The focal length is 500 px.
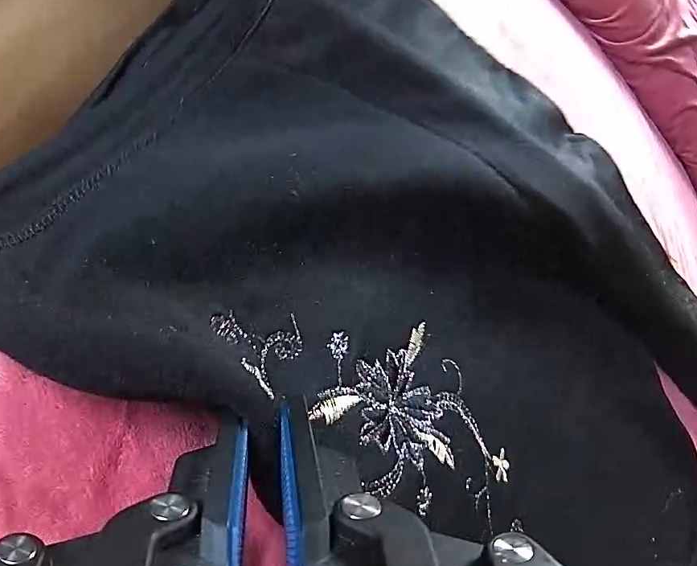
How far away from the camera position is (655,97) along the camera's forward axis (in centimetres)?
92.2

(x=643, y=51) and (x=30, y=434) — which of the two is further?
(x=643, y=51)

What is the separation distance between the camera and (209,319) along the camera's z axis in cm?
14.2

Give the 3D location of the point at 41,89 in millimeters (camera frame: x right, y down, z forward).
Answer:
(-460, -303, 612)

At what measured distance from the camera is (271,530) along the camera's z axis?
0.132m

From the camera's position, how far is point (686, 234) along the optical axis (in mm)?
673

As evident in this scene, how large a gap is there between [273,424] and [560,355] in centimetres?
17.6

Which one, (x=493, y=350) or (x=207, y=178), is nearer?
(x=207, y=178)

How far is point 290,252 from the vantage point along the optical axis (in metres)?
0.165

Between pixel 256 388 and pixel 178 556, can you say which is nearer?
pixel 178 556

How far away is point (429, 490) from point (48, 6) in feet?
3.099

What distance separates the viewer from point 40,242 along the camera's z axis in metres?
0.126

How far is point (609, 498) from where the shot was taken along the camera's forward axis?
0.760 feet

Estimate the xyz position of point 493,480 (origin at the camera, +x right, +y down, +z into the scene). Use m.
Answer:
(0.060, 0.078, 0.182)

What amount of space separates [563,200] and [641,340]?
0.142m

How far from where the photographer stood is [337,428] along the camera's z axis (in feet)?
0.483

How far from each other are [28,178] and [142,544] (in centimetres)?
13.0
